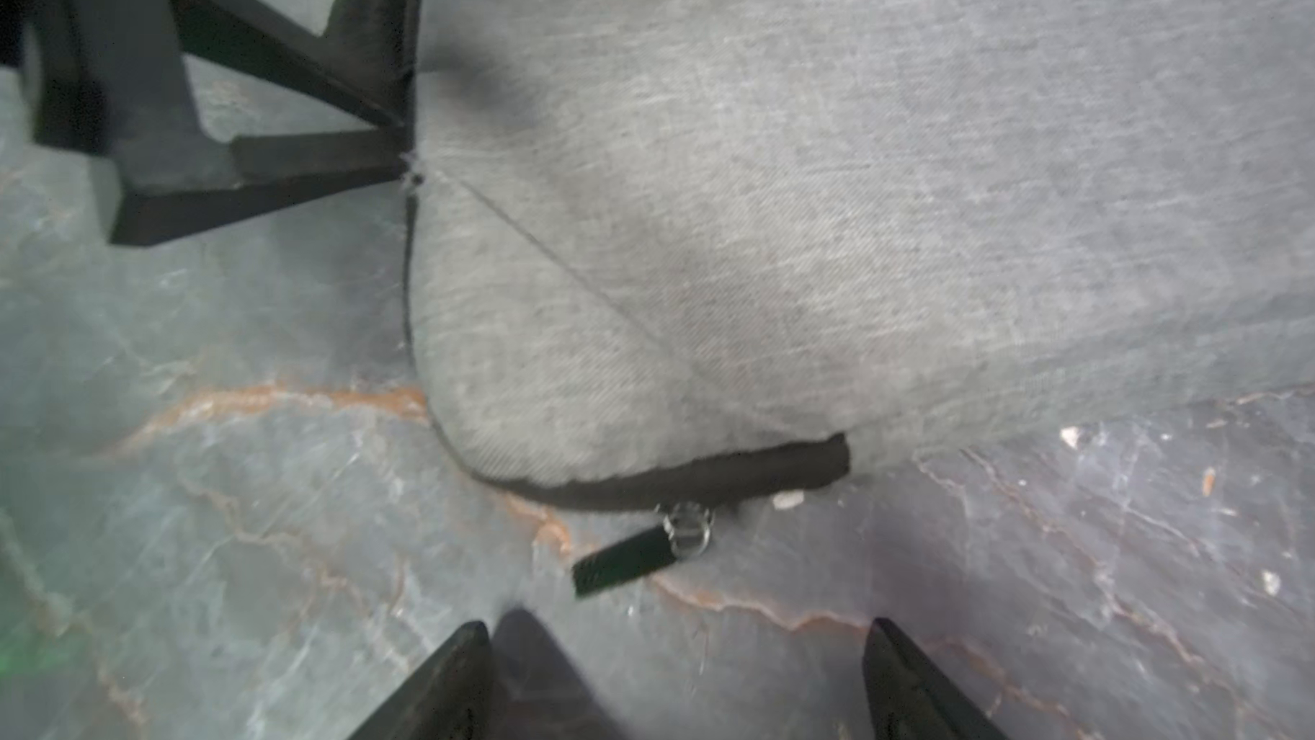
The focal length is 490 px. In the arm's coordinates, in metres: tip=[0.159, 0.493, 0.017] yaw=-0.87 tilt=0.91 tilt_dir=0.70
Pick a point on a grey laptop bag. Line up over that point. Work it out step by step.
Grey laptop bag: at (747, 227)
Where the gripper would land: (684, 665)
Offset right in the image ≈ 0.012 m
Offset up in the image ≈ 0.075 m
Image right, in the arm's axes = (cos(yaw), sin(yaw)) = (cos(-0.87), sin(-0.87)) = (0.645, -0.764)
Image up, in the arm's axes = (-sin(yaw), cos(yaw)) = (0.764, 0.645)
Move = offset right × image right + offset up × image up = 0.012 × (0.645, -0.764) + 0.075 × (0.764, 0.645) = (0.065, 0.039) m
Goal = tip + move = (0.159, 0.493) + (0.065, 0.039) = (0.224, 0.532) m
Distance to move = √(0.065² + 0.039²) = 0.076 m
Lined up before the move (within 0.02 m)? 0.076 ≥ 0.02, so no
